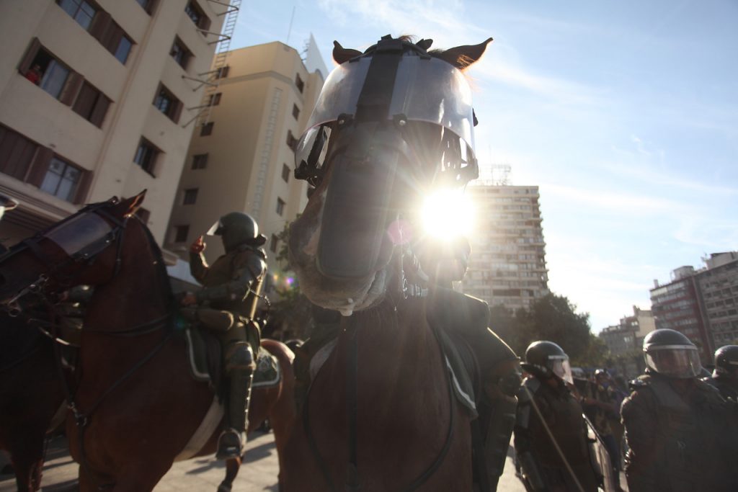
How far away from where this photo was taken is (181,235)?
21.6m

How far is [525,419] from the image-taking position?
14.3 feet

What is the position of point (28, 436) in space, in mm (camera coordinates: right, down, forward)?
(-3233, 1813, 3195)

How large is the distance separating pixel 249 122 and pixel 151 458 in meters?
24.4

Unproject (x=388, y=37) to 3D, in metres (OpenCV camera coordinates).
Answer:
(0.10, -1.05, 1.70)

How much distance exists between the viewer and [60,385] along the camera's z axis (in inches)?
139

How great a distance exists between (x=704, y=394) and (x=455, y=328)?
373 centimetres

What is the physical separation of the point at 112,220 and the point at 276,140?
22.1 m

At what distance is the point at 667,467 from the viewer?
3480mm

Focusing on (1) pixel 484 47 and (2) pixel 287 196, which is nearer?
(1) pixel 484 47

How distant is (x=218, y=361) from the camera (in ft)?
11.7

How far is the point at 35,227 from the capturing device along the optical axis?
10.4m

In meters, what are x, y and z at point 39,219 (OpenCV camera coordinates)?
(-9.80, -0.79, 10.02)

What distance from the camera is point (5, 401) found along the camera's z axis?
316cm

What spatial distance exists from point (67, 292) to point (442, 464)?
13.5 feet

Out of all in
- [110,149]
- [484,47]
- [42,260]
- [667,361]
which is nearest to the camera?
[484,47]

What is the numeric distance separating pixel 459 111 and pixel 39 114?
14152 millimetres

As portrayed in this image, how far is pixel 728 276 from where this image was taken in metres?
38.3

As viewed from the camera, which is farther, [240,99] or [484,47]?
[240,99]

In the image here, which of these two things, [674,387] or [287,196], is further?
[287,196]

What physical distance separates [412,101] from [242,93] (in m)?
27.4

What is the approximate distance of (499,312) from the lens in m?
40.7

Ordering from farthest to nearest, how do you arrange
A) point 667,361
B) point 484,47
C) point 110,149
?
point 110,149 → point 667,361 → point 484,47
